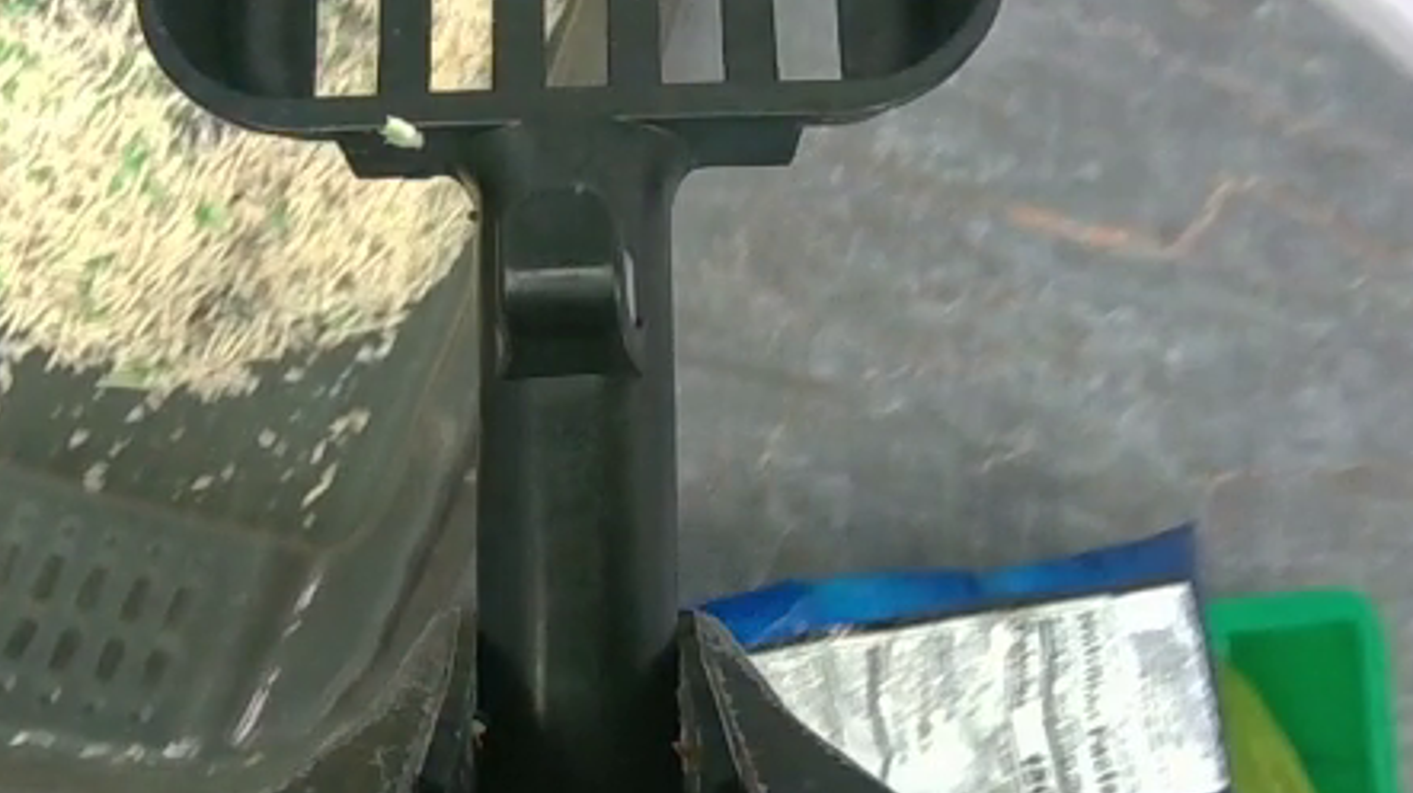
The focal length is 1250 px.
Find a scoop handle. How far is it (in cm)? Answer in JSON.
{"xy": [580, 769], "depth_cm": 12.8}
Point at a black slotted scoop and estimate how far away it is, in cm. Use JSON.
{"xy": [573, 161], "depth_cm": 13.9}
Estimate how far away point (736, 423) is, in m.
0.422
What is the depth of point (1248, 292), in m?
0.502
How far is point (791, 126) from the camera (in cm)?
14.2
